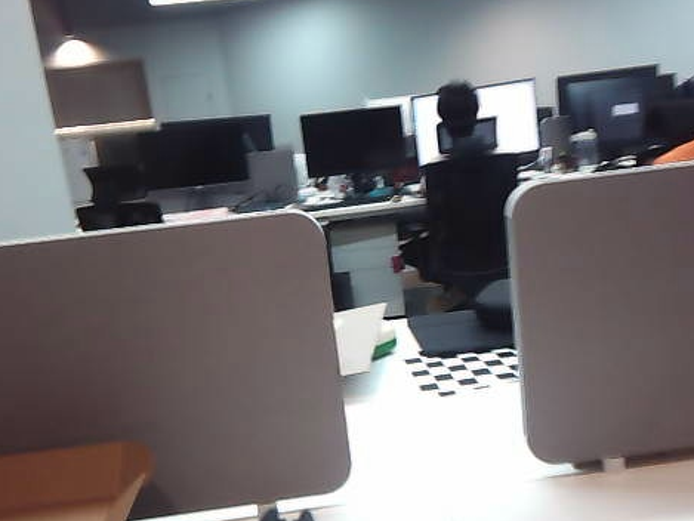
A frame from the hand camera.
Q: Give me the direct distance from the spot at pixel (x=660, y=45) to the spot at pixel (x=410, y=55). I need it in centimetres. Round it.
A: 175 cm
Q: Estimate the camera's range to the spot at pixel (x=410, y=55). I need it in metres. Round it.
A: 5.19 m
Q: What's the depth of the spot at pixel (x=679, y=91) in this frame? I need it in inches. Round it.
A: 161 in
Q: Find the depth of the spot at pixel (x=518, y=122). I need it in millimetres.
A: 3585 mm
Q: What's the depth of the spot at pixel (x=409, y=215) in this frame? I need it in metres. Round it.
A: 3.96 m
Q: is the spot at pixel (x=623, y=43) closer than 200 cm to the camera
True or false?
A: false
